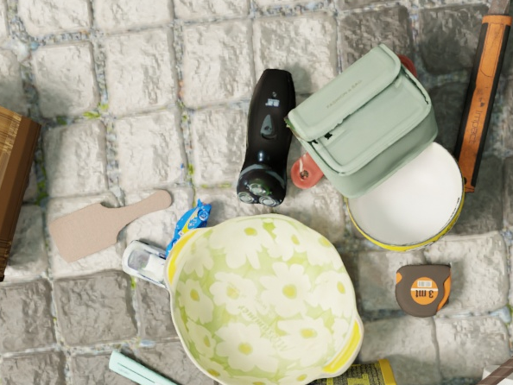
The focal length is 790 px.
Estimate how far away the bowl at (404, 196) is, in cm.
81.8
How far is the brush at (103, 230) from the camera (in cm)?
86.7
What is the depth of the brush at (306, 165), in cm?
83.2
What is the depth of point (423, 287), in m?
0.839
